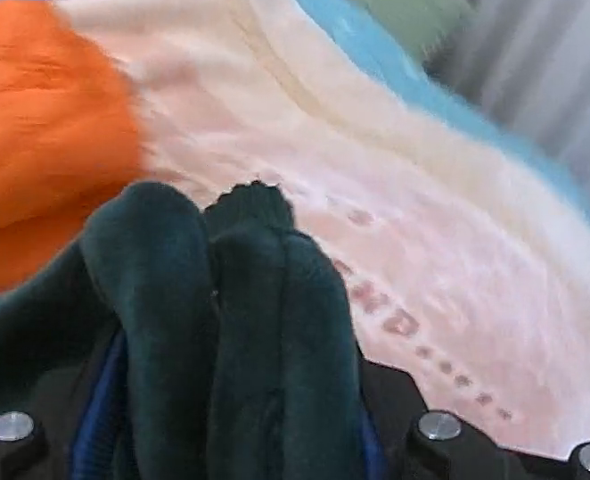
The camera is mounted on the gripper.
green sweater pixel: column 247, row 418
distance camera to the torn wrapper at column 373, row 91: not found
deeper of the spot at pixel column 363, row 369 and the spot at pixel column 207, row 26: the spot at pixel column 207, row 26
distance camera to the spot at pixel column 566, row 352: 45.8 centimeters
